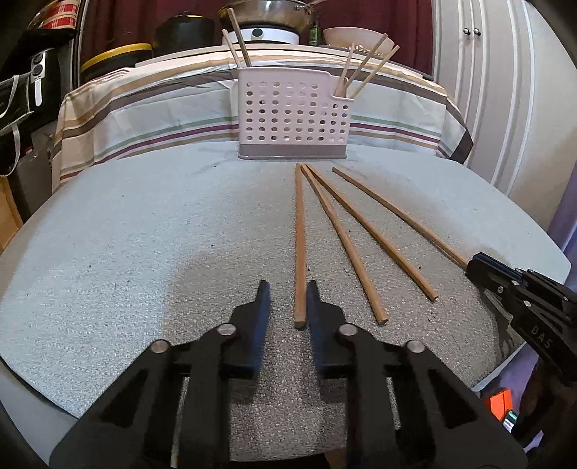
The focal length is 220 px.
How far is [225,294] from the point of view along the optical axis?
0.423 feet

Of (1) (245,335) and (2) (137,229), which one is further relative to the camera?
(2) (137,229)

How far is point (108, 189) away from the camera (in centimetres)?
24.3

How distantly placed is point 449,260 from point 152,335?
231 millimetres

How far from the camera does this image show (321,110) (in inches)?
11.82

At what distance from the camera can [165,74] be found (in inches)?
14.50

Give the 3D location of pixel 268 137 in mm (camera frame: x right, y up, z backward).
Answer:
(-31, 146, -318)

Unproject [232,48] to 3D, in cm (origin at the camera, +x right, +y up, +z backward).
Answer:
(-9.2, 30.1, -25.9)

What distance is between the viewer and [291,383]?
88 millimetres

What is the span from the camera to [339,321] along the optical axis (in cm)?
8.4

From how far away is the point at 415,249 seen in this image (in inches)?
6.75

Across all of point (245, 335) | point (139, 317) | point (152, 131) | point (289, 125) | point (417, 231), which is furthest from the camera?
point (152, 131)

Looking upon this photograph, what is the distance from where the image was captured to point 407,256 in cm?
16.4

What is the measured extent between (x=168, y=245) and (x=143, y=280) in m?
0.039

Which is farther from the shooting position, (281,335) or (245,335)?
(281,335)

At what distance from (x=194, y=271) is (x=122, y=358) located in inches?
3.07

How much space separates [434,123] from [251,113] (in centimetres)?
53.6

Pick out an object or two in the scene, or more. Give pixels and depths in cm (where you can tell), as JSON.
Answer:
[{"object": "yellow-rimmed lid", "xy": [115, 58]}, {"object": "table", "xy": [108, 251], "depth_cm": 14.7}]
